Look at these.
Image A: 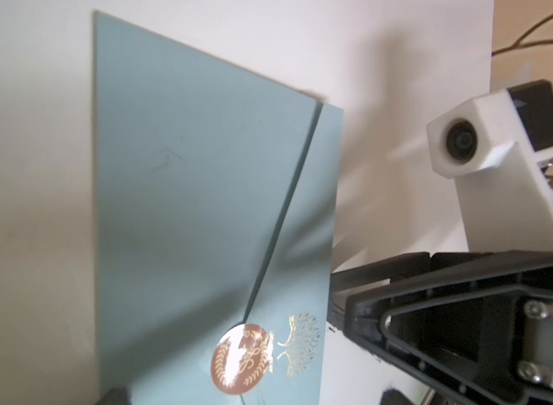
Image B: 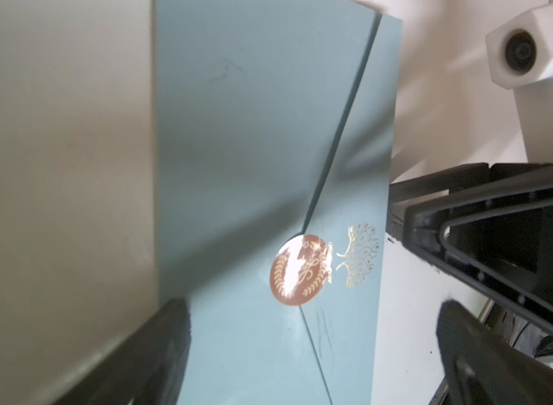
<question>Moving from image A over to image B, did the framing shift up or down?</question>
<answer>Down.</answer>
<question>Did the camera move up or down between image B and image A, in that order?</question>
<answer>Up.</answer>
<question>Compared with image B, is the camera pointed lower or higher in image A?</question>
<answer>Higher.</answer>
